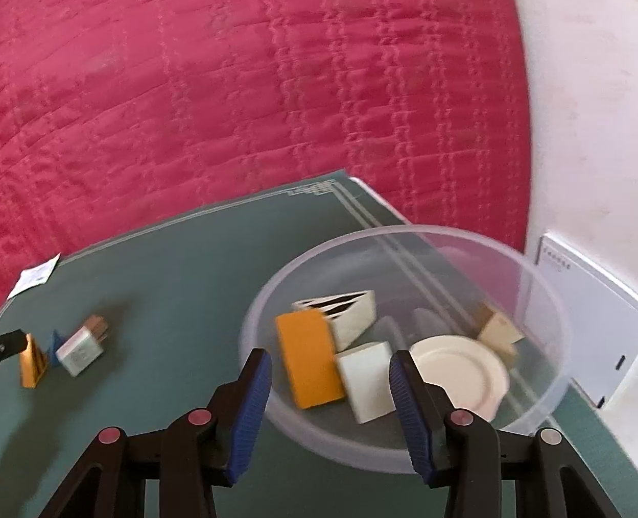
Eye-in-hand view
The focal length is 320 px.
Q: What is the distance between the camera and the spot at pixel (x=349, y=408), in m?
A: 0.174 meters
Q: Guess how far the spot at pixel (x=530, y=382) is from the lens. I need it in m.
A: 0.155 meters
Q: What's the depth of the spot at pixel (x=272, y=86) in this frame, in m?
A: 0.503 meters
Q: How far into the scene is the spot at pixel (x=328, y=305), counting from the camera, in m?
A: 0.214 meters
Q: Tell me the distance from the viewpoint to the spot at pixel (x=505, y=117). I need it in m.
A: 0.589 meters
